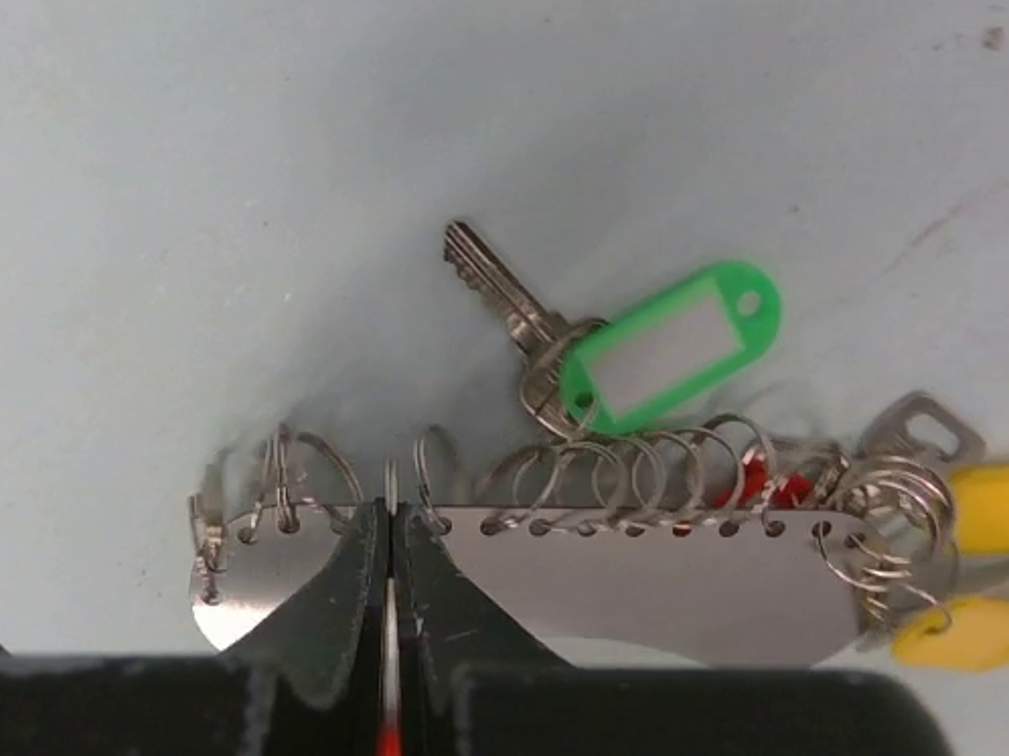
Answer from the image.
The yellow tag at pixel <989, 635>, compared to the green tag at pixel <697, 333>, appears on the right side in the image.
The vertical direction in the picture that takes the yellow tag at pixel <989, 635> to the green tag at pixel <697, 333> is up.
